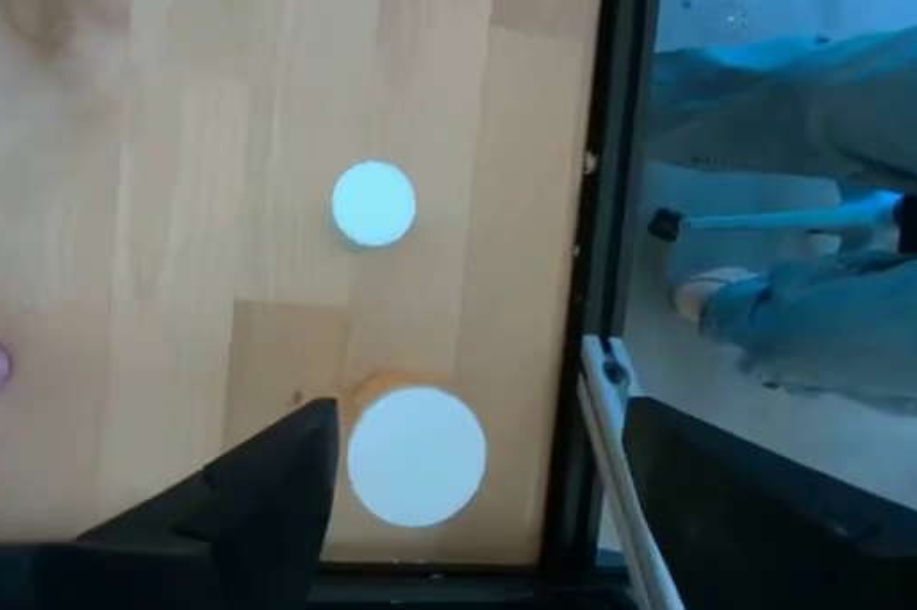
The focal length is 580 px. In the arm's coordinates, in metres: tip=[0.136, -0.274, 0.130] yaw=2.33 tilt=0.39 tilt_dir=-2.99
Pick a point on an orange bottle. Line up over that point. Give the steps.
Orange bottle: pixel (414, 452)
Where the gripper would land: (402, 380)
Offset right in the picture ≈ 0.003 m
Offset up in the picture ≈ -0.023 m
Picture right, in the arm's axes = (cos(yaw), sin(yaw)) = (cos(2.33), sin(2.33)) = (-0.688, 0.725)
Picture up, in the arm's axes = (-sin(yaw), cos(yaw)) = (-0.725, -0.688)
Move = offset right · picture right + offset up · picture up = 0.003 · (-0.688, 0.725) + (-0.023) · (-0.725, -0.688) = (0.015, 0.018) m
New position = tip + move = (0.136, -0.274) + (0.015, 0.018) = (0.151, -0.256) m
Length of the move = √(0.015² + 0.018²) = 0.023 m
Lined up already (within 0.02 m)? 0.023 ≥ 0.02, so no
